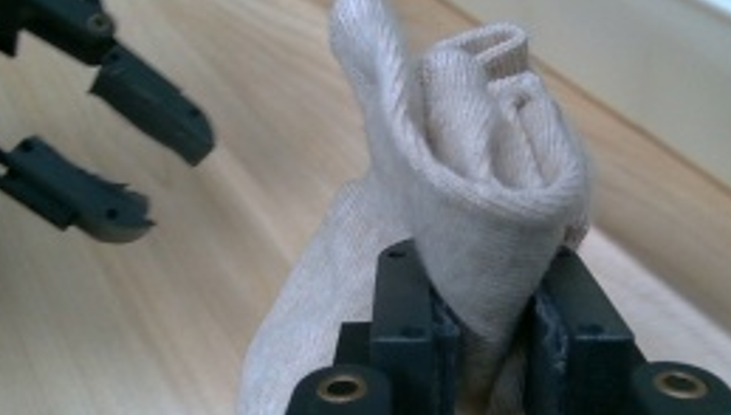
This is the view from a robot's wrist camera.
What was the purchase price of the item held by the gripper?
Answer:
The photo cannot show this.
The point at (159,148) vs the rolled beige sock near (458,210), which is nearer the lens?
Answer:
the rolled beige sock near (458,210)
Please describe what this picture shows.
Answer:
A black robotic gripper holds a bunched, light-coloured knitted fabric item above a wood-grain surface, while another black gripper is visible at the upper left.
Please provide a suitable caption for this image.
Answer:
A robotic gripper grasps a folded piece of pale knitwear.
